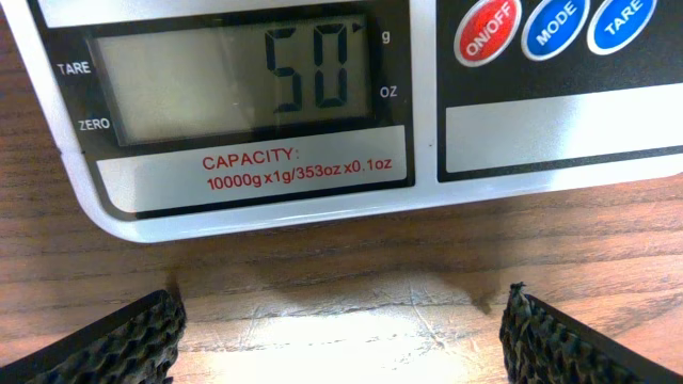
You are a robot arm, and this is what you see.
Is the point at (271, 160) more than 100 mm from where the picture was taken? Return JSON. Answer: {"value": false}
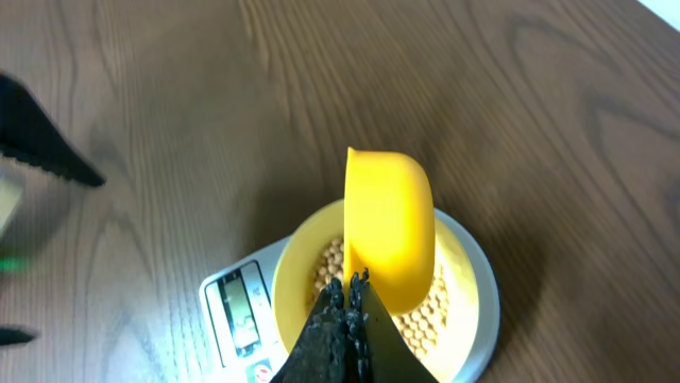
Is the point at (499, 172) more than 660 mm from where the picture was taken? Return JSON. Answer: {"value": false}
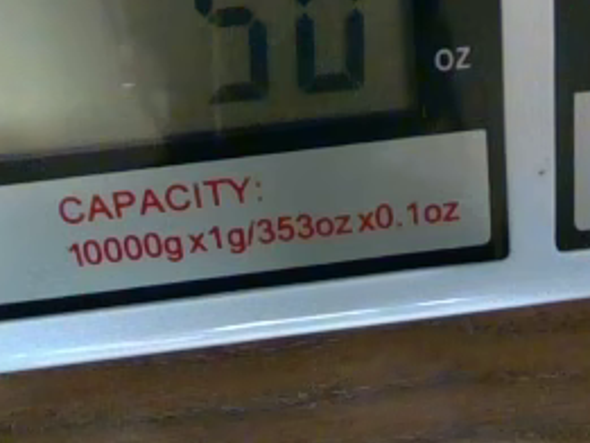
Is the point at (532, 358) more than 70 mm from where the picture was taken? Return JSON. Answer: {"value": true}
